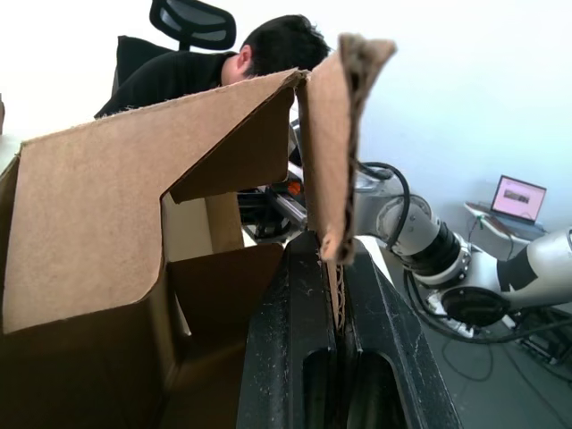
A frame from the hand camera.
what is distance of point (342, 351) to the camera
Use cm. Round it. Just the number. 6
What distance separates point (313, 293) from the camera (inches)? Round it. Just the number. 3
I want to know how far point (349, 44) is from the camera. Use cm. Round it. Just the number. 6
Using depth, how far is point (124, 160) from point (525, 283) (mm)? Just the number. 397
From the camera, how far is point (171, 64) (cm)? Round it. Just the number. 94
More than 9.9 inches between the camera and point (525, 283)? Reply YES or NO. YES
